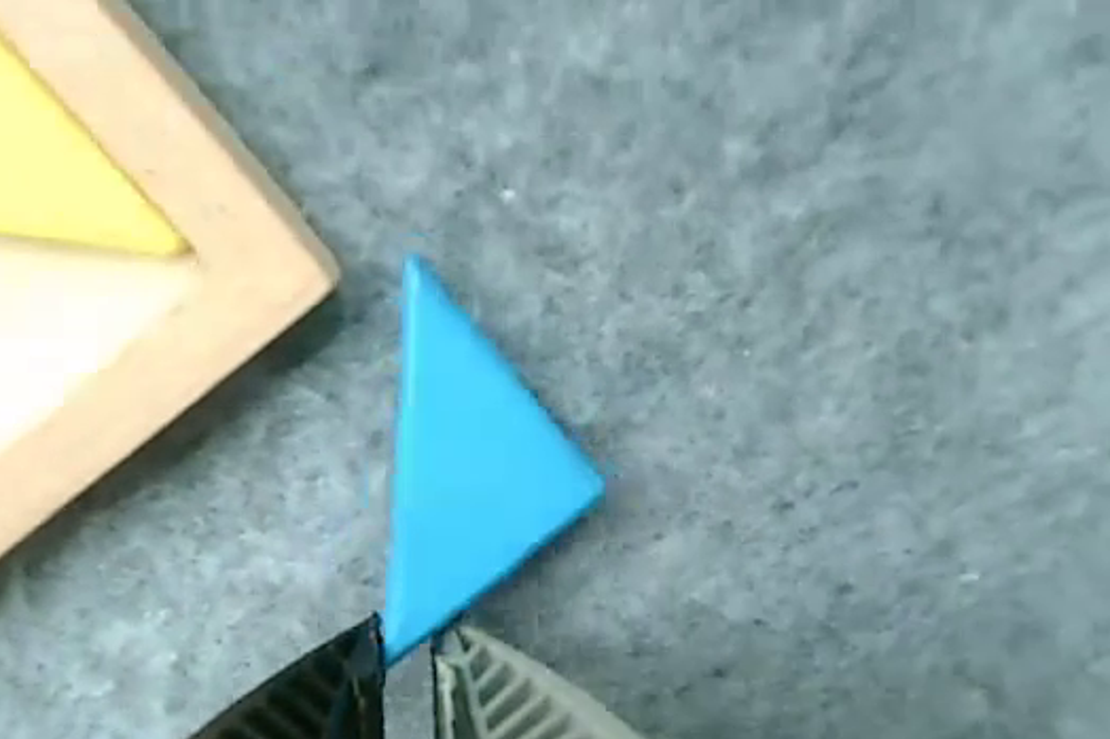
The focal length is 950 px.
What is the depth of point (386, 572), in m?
0.13
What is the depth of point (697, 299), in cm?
10.8
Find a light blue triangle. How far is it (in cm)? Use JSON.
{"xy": [475, 466], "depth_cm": 10.9}
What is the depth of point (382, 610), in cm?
13.0
